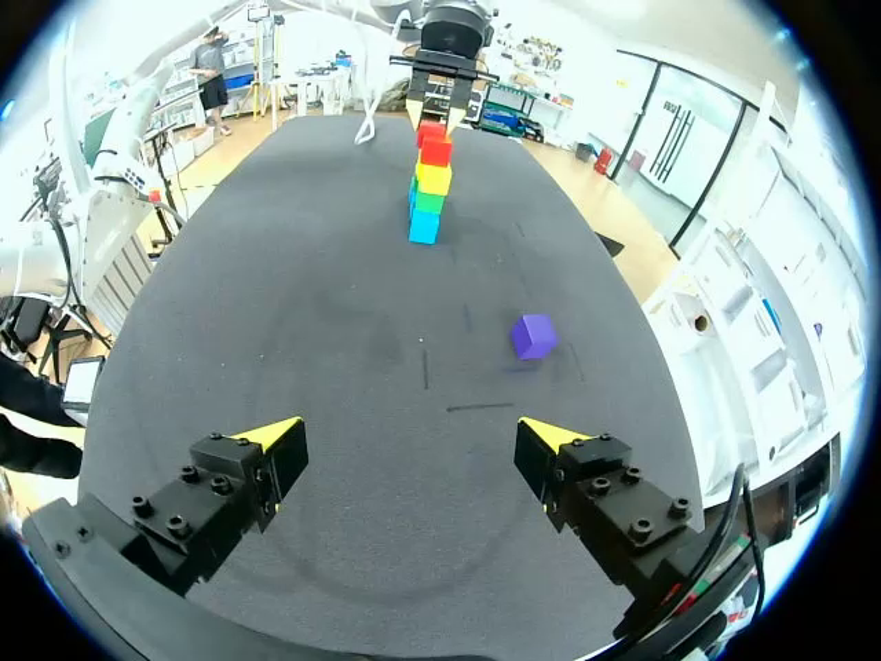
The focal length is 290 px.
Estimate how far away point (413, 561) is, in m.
0.142
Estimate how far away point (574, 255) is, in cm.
37.8
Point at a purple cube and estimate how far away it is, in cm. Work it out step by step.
Position in the image: (533, 333)
Opposite edges: (534, 314), (534, 360)
Apparent size = 360 - 314 = 46 px
Real size: about 4.2 cm
Distance = focal length * real size / apparent size = 290 * 4.2 / 46 = 26.5 cm
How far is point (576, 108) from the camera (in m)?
3.102
